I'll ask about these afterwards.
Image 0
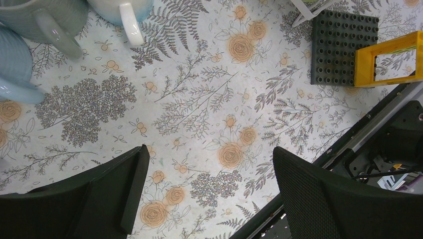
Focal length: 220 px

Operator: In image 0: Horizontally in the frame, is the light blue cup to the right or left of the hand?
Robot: left
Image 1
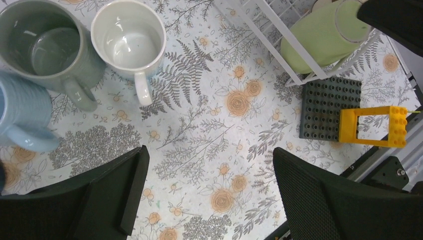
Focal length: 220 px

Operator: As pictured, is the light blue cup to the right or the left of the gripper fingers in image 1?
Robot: left
